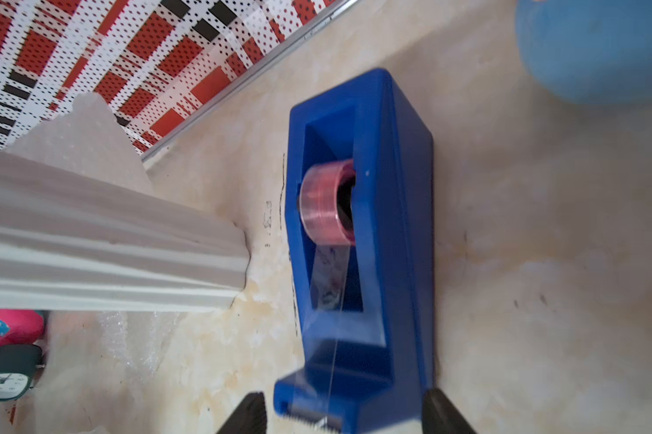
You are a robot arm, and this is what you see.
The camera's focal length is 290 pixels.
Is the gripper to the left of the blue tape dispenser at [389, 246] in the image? yes
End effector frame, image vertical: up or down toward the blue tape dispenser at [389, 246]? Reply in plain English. Move the hand up.
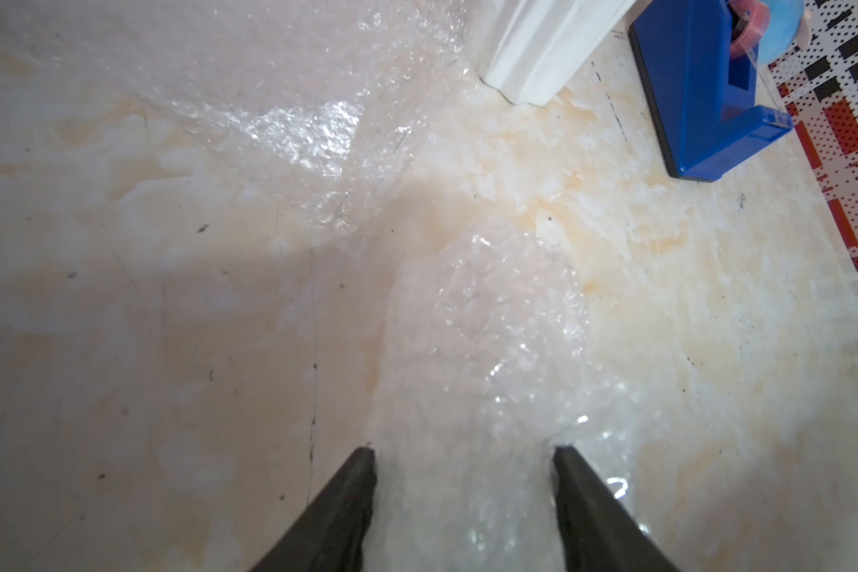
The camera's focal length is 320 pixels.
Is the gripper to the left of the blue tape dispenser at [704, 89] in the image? yes
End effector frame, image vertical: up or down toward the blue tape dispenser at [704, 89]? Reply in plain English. Move the hand up.
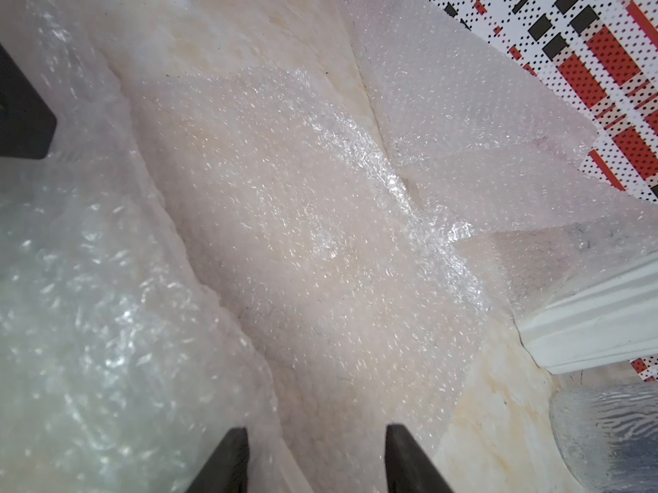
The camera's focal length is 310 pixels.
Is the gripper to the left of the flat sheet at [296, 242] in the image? no
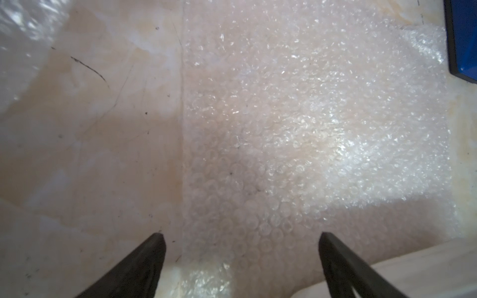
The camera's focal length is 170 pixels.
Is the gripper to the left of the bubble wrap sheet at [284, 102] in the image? yes
